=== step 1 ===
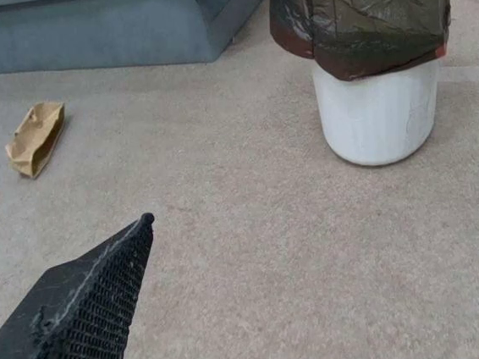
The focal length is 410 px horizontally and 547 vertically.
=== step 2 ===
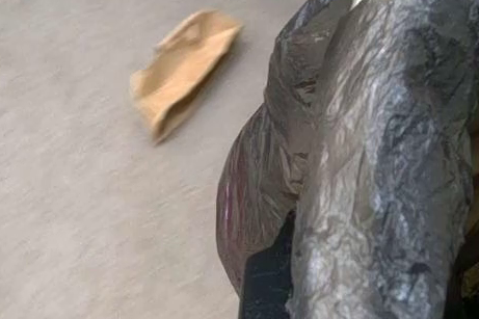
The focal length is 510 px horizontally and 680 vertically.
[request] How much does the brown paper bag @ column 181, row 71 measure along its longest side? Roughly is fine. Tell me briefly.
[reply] 8 in or so.
